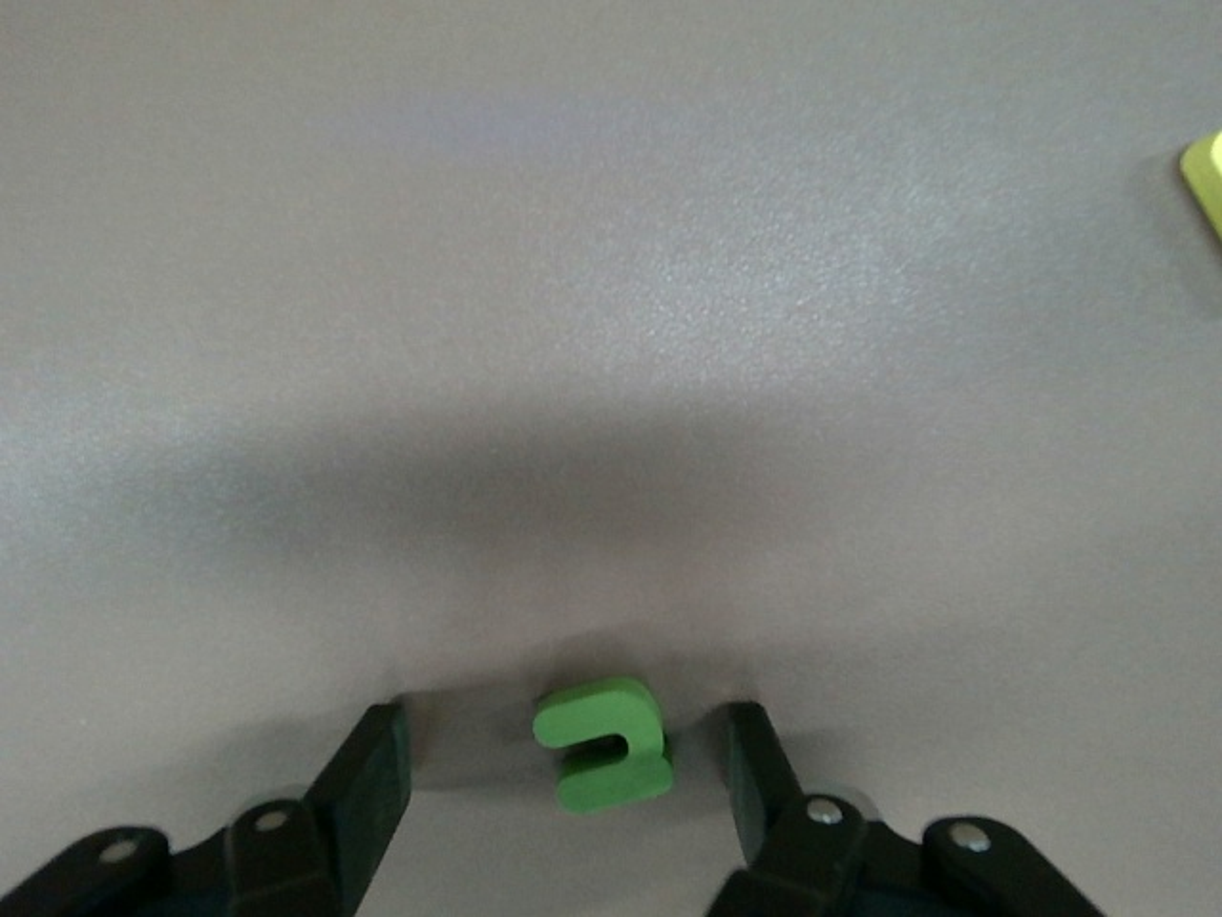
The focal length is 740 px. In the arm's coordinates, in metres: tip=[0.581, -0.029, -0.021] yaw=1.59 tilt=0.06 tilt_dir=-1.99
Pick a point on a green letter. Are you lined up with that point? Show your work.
Green letter: at (640, 713)
Where the gripper would land: (566, 730)
Error right in the image: about 0.017 m
Error up in the image: about 0.013 m
Image right, in the arm's axes = (cos(yaw), sin(yaw)) = (cos(1.59), sin(1.59)) = (-0.019, 1.000)
Image up, in the arm's axes = (-sin(yaw), cos(yaw)) = (-1.000, -0.019)
Move = error right * image right + error up * image up = 0.017 * (-0.019, 1.000) + 0.013 * (-1.000, -0.019) = (-0.013, 0.017) m
New position = tip + move = (0.581, -0.029) + (-0.013, 0.017) = (0.568, -0.012) m
Distance to move = sqrt((-0.013)^2 + 0.017^2) = 0.021 m
Lined up (within 0.02 m)? 0.021 >= 0.02, so no
